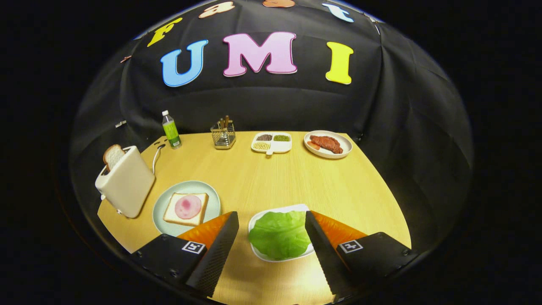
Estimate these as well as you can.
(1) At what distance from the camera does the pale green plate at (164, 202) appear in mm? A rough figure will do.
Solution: 264 mm.
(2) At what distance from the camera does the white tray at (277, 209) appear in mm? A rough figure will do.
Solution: 290 mm.
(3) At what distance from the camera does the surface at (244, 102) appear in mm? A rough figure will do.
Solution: 635 mm.
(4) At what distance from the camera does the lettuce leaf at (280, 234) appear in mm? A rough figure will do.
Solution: 210 mm.
